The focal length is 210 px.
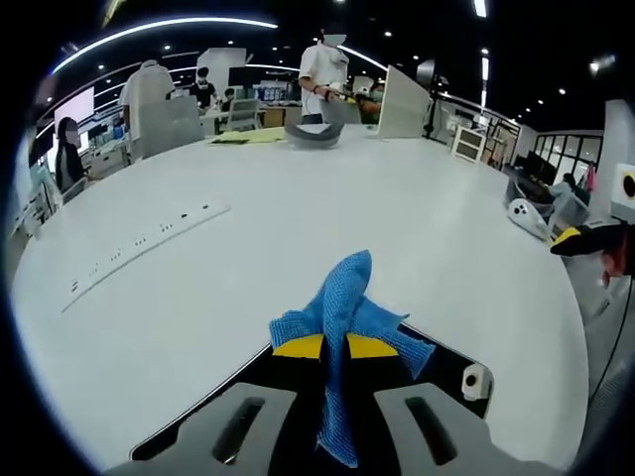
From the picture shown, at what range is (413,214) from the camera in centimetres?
29.2

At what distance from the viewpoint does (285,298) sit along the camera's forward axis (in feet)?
0.520

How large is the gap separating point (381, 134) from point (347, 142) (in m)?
0.284

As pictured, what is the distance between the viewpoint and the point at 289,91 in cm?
467.1

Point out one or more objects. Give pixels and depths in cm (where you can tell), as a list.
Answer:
- mirror (451, 362)
- white table (298, 229): 23.2 cm
- blue cleaning cloth (342, 328): 11.5 cm

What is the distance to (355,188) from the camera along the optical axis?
0.341 m

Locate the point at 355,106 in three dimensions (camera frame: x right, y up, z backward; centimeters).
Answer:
(19.2, 96.6, -125.3)

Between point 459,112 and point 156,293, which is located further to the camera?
point 459,112

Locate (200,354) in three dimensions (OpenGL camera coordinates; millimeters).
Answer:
(-87, -77, -109)

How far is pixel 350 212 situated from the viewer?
0.273 meters

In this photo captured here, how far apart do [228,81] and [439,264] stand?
4089 millimetres

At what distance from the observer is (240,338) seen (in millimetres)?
126

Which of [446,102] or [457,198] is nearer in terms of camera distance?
[457,198]

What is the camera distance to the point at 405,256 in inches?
8.45

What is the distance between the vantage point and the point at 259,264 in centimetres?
18.4

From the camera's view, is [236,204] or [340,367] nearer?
[340,367]

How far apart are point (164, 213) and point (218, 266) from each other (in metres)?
0.162

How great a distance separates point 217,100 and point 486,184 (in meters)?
4.479
